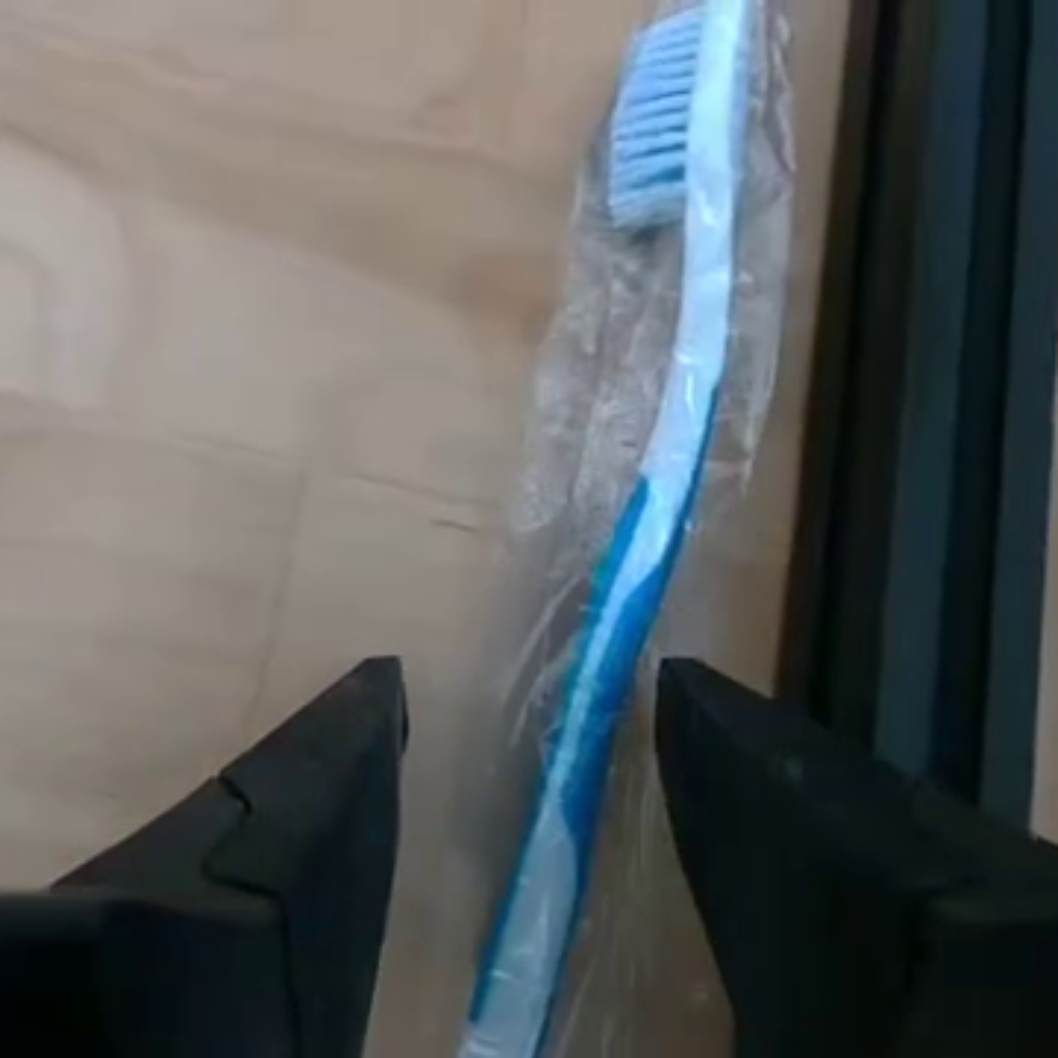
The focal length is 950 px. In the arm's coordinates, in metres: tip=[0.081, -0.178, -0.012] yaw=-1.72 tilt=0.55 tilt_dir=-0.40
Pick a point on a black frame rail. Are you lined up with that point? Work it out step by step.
Black frame rail: pixel (944, 412)
Going straight down, the gripper lands at: (521, 696)
Gap right in the image ~ 0.042 m
Gap up in the image ~ 0.030 m
Image right, in the arm's axes = (cos(yaw), sin(yaw)) = (cos(-1.72), sin(-1.72)) = (-0.149, -0.989)
Image up, in the arm's axes = (-sin(yaw), cos(yaw)) = (0.989, -0.149)
Move = gap right * image right + gap up * image up = 0.042 * (-0.149, -0.989) + 0.030 * (0.989, -0.149) = (0.023, -0.046) m
New position = tip + move = (0.081, -0.178) + (0.023, -0.046) = (0.104, -0.224) m
Length of the move = sqrt(0.023**2 + (-0.046)**2) = 0.051 m
Lined up (within 0.02 m)? 0.051 >= 0.02, so no
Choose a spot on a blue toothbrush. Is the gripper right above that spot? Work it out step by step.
Blue toothbrush: pixel (642, 559)
Going straight down, the gripper lands at: (521, 696)
Gap right in the image ~ 0.008 m
Gap up in the image ~ 0.013 m
Image right, in the arm's axes = (cos(yaw), sin(yaw)) = (cos(-1.72), sin(-1.72)) = (-0.149, -0.989)
Image up, in the arm's axes = (-sin(yaw), cos(yaw)) = (0.989, -0.149)
Move = gap right * image right + gap up * image up = 0.008 * (-0.149, -0.989) + 0.013 * (0.989, -0.149) = (0.012, -0.010) m
New position = tip + move = (0.081, -0.178) + (0.012, -0.010) = (0.093, -0.188) m
Length of the move = sqrt(0.012**2 + (-0.010)**2) = 0.016 m
Lined up (within 0.02 m)? 0.016 < 0.02, so yes
